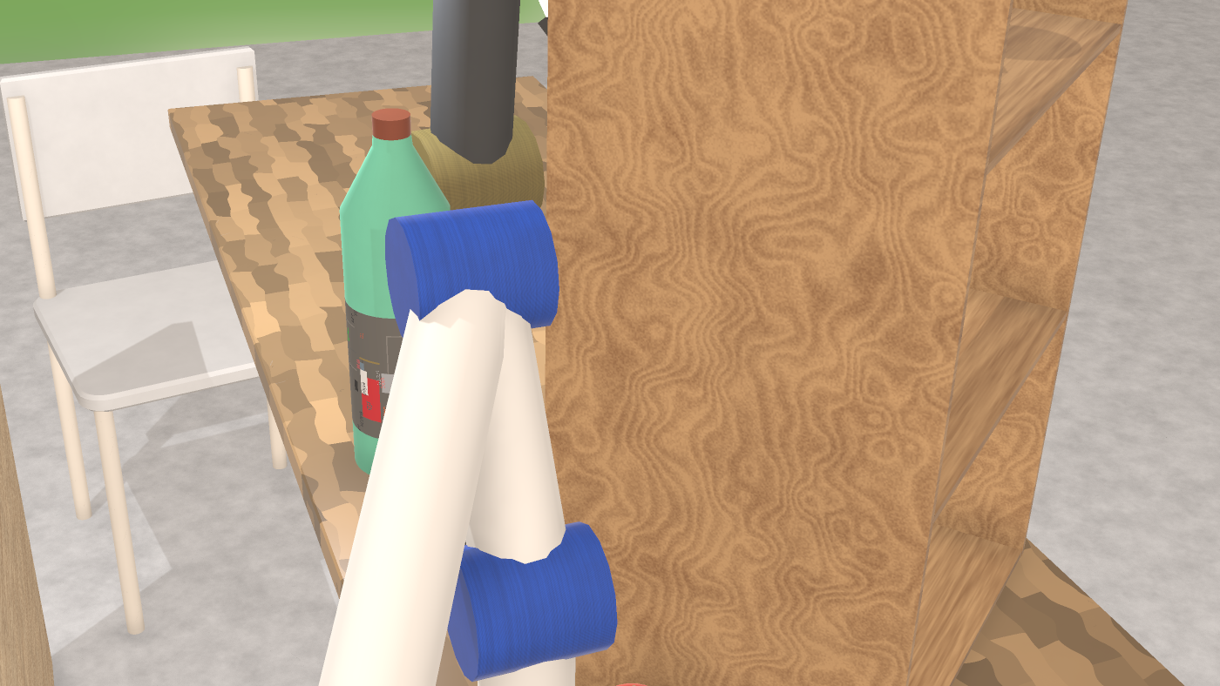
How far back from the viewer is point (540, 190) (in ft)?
4.959

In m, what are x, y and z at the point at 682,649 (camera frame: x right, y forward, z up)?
(0.048, 0.981, -0.201)

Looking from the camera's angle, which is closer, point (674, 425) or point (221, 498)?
point (674, 425)

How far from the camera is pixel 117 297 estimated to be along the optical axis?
8.513ft

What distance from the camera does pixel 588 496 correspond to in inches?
38.08

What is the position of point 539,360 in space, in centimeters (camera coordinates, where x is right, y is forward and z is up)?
(-6.9, 146.7, -1.8)

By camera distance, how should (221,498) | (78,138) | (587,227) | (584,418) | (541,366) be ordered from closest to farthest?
(587,227), (584,418), (541,366), (78,138), (221,498)

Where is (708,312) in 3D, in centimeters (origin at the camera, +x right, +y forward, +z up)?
(5.7, 86.4, 1.8)

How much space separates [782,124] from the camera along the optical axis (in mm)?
793

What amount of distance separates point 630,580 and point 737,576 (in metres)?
0.081

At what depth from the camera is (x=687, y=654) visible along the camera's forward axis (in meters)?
0.980

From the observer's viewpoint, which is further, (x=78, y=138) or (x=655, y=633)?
(x=78, y=138)

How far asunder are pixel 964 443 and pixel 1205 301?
122.88 inches

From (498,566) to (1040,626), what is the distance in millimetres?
516

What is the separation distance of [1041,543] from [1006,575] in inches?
68.22

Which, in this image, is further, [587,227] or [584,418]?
[584,418]

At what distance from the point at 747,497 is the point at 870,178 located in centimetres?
22.4

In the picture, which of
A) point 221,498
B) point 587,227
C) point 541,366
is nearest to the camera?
point 587,227

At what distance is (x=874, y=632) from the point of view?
89.8 centimetres

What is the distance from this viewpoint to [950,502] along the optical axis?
3.968ft

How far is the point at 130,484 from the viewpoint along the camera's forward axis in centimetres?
290.5

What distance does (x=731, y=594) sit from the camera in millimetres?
941

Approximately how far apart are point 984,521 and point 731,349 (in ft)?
1.408
